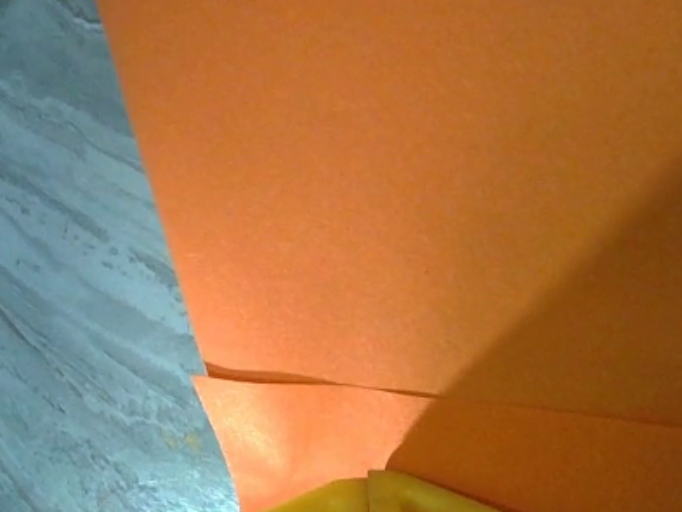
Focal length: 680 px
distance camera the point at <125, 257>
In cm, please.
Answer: About 12 centimeters
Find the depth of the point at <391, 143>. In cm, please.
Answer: About 8 centimeters
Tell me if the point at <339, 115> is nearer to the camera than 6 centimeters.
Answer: Nope
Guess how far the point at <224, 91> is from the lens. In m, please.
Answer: About 0.09 meters
